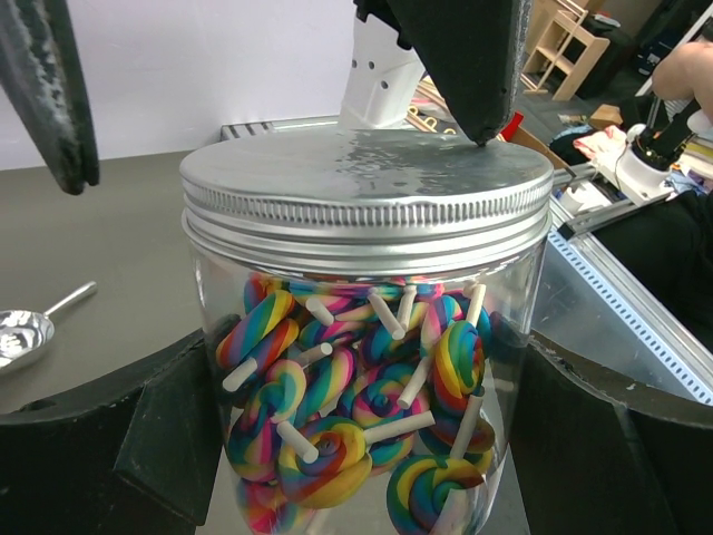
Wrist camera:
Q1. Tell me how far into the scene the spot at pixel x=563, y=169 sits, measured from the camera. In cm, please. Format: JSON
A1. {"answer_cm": 97.6}

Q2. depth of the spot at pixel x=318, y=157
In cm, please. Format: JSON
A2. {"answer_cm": 9.7}

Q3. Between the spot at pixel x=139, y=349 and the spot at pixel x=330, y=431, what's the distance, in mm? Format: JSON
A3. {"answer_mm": 449}

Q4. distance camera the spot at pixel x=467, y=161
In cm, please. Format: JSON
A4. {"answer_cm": 9.5}

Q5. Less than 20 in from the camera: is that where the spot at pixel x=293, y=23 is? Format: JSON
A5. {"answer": false}

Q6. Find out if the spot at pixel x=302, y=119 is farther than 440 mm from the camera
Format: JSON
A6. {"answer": true}

